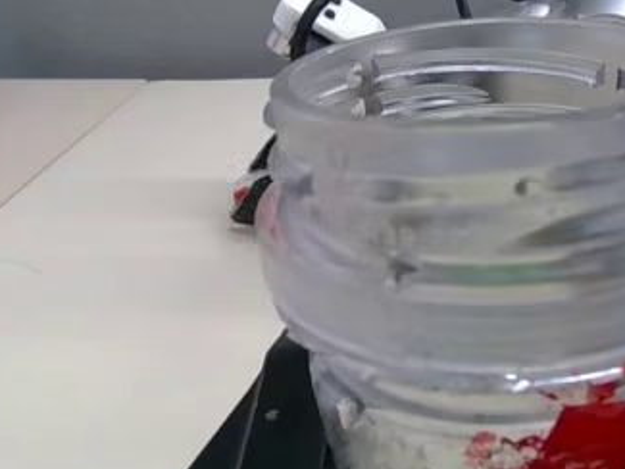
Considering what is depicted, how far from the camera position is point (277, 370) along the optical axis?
0.244ft

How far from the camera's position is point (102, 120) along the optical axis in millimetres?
602

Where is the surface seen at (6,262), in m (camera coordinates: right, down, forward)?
(-0.161, 0.015, 0.429)

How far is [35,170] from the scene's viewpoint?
0.53 metres

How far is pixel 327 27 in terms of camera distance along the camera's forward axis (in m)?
0.35

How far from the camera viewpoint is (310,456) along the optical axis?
0.07m

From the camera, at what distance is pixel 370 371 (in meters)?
0.06

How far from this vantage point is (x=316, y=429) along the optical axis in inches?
2.66

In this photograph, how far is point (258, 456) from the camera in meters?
0.07

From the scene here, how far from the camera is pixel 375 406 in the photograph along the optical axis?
62 mm
